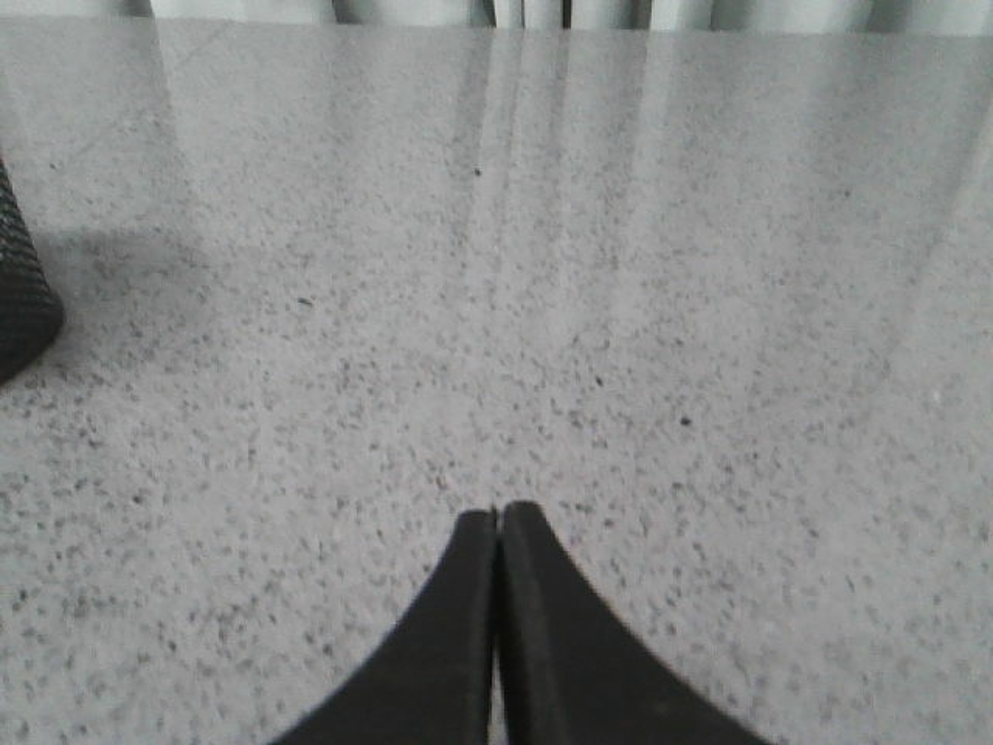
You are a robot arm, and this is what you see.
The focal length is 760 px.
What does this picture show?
It shows a mostly empty, grey speckled surface with the dark tips of a gripper at the bottom and part of a dark textured object at the left edge.
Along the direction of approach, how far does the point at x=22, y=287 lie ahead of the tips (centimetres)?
11.6 cm
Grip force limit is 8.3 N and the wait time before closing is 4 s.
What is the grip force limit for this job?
The grip force limit is 8.3 N.
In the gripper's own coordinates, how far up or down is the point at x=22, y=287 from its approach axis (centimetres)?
up: 1.2 cm
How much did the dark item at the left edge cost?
Can't tell from the photo.
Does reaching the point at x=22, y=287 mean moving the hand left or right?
left
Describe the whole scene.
A grey surface covered in dark specks fills most of the view, with pale vertical shapes along the far edge. Two dark gripper fingers, close together, reach in from the bottom. Part of a dark, textured object is cut off by the left edge.
